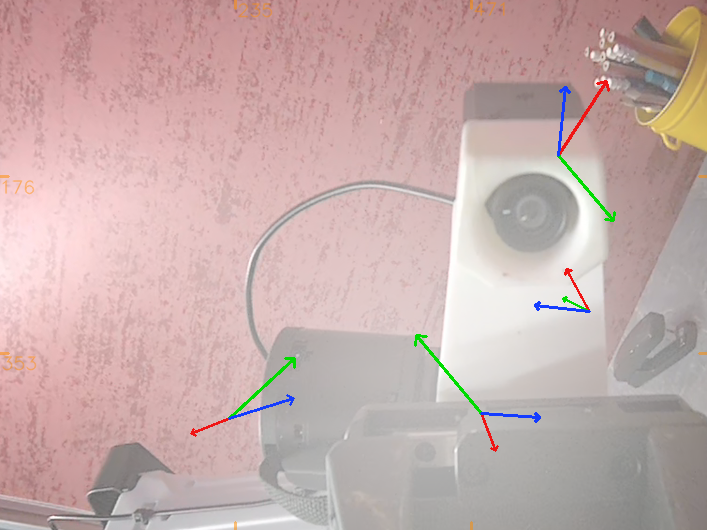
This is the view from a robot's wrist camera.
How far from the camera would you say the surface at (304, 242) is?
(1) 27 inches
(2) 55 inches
1
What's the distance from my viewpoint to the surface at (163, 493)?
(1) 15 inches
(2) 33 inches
1
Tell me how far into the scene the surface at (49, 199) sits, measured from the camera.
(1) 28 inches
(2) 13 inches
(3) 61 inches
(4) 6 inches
1
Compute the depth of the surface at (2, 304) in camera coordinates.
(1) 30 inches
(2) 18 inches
1
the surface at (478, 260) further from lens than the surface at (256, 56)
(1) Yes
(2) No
2
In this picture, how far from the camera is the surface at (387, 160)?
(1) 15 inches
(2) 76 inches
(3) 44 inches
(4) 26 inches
4
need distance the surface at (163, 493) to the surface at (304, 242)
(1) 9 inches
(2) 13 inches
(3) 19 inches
2
